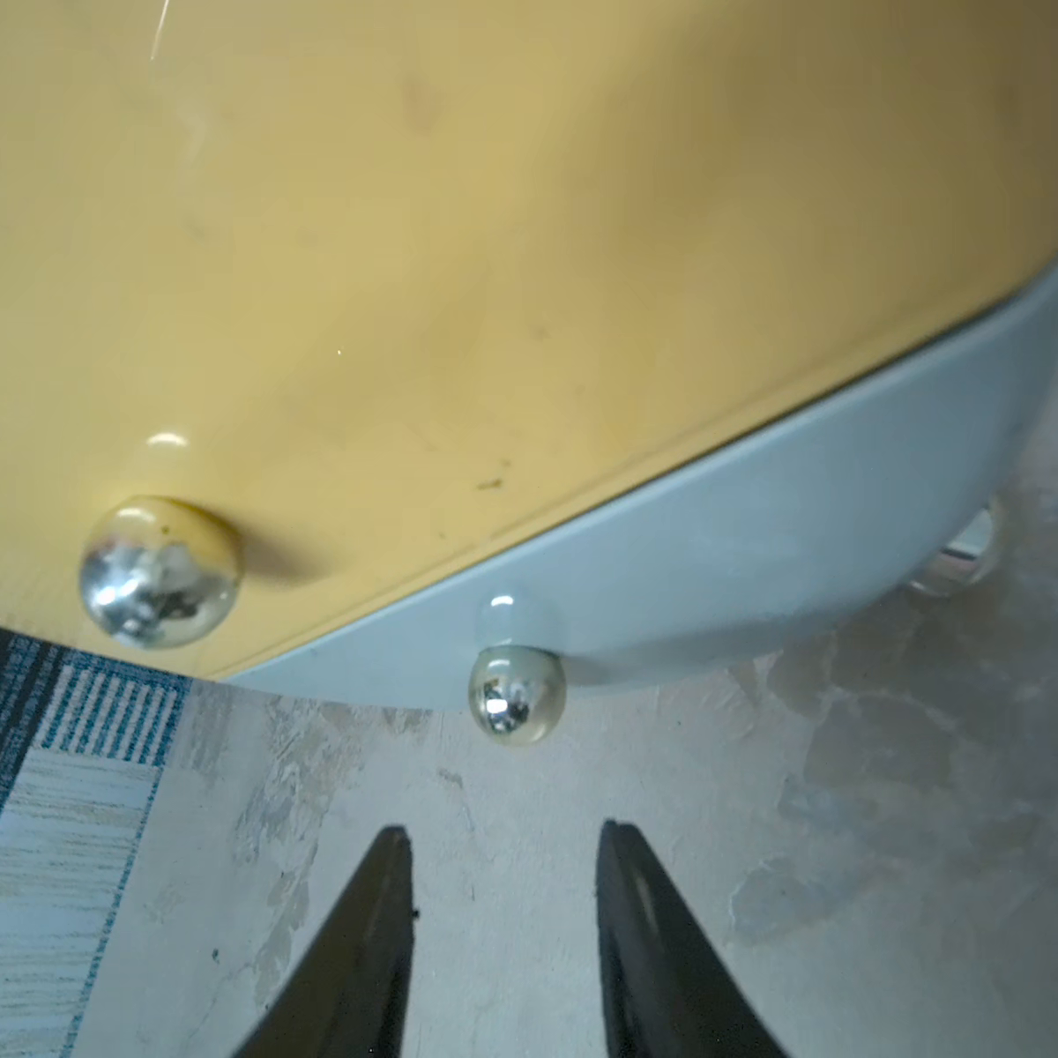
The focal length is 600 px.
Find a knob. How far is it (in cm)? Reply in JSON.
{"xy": [176, 541], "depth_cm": 7.3}
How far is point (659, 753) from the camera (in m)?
0.175
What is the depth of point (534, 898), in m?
0.190
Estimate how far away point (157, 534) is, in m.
0.073
